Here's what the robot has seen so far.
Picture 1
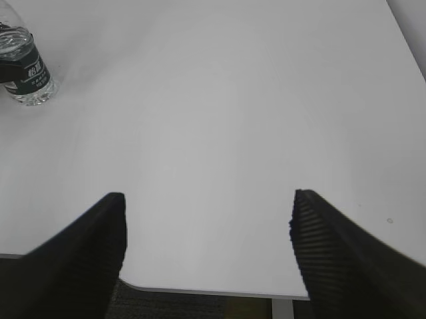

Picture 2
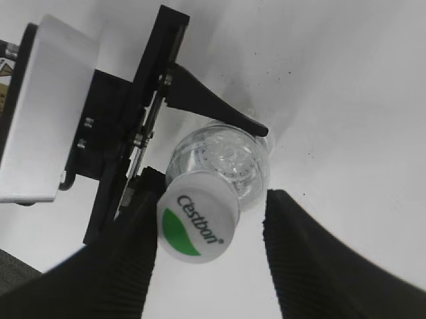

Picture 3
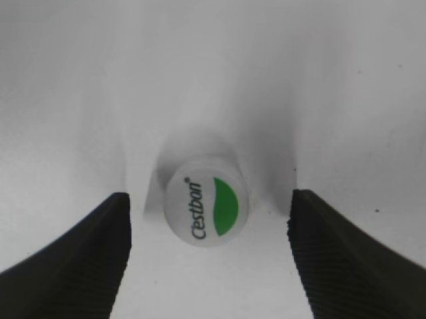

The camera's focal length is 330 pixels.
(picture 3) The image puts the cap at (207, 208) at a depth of 11 centimeters.
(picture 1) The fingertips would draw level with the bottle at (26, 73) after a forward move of 31 centimeters.
